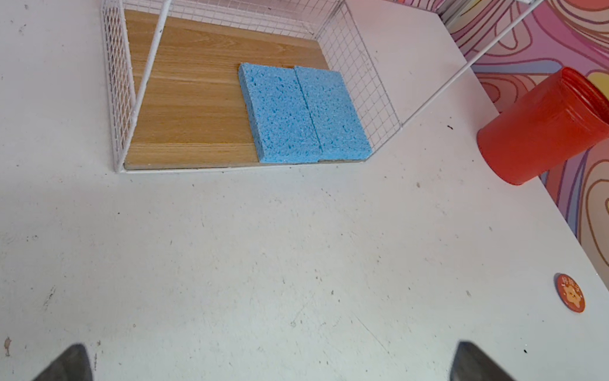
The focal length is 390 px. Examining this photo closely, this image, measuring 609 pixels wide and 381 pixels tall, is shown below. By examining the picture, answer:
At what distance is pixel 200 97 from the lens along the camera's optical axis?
1.342 ft

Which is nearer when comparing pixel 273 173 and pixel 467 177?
pixel 273 173

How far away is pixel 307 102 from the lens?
1.537 feet

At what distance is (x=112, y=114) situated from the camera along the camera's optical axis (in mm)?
356

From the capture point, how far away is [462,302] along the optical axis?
0.494 metres

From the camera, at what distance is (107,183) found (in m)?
0.333

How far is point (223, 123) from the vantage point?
0.409 metres

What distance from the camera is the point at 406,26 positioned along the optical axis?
2.510 ft

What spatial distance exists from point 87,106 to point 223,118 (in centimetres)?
13.5

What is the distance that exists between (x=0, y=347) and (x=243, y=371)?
173 mm

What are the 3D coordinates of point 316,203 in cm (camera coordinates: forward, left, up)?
(44.7, -1.2, -1.1)

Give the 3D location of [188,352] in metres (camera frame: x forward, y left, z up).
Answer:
(0.314, 0.092, -0.116)

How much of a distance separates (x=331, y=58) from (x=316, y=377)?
405mm

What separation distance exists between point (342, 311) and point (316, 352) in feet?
0.159

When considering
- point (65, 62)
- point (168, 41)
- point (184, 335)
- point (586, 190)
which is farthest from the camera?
point (586, 190)

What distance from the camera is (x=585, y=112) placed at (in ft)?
1.824

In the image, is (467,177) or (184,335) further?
(467,177)

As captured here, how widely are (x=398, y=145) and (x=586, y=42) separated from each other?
0.425 m

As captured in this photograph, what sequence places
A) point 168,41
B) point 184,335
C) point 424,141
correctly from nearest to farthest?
point 184,335, point 168,41, point 424,141

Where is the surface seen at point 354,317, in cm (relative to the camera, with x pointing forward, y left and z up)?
(40.7, -4.7, -11.3)

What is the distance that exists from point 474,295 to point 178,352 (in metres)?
0.362

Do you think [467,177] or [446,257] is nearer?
[446,257]

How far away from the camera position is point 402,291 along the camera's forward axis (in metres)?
0.454
